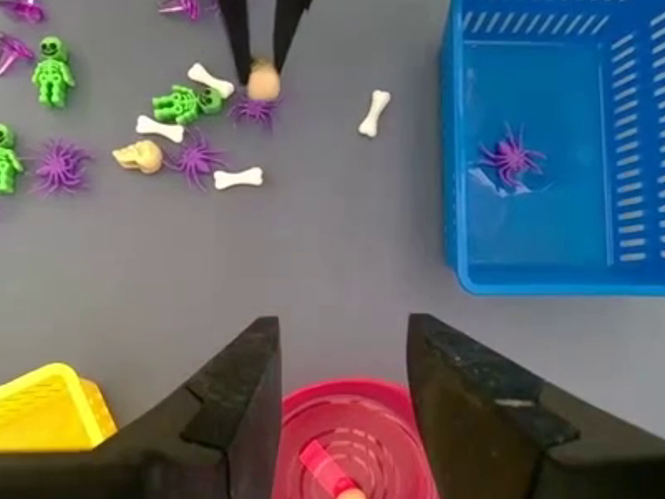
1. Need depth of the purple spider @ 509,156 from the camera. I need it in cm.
29 centimetres from the camera.
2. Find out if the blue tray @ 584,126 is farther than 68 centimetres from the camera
nope
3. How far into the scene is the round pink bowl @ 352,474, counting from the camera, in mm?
I'd estimate 268 millimetres.
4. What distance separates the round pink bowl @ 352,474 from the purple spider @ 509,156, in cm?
They're about 18 centimetres apart.
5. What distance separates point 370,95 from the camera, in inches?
Point 370,95 sits about 11 inches away.
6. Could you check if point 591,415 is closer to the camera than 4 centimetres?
nope
